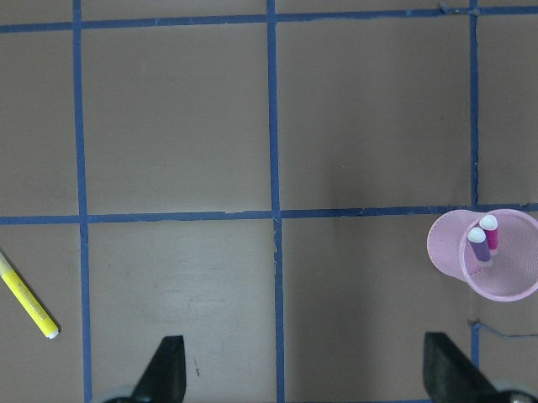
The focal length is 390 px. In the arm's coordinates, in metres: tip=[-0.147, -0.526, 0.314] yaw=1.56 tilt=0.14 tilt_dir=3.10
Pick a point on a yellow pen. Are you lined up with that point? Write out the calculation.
Yellow pen: pixel (23, 294)
Spot straight below the gripper: (282, 256)
Gap right in the picture ≈ -0.319 m
Gap up in the picture ≈ -0.039 m
Picture right, in the arm's axes = (cos(yaw), sin(yaw)) = (cos(1.56), sin(1.56)) = (0.011, 1.000)
Picture up, in the arm's axes = (-sin(yaw), cos(yaw)) = (-1.000, 0.011)
Move = gap right × picture right + gap up × picture up = -0.319 × (0.011, 1.000) + (-0.039) × (-1.000, 0.011) = (0.035, -0.319) m
Target = tip + move = (-0.147, -0.526) + (0.035, -0.319) = (-0.112, -0.845) m
Length of the move = √(0.035² + (-0.319)²) = 0.321 m
Lined up (within 0.02 m)? 0.321 ≥ 0.02, so no
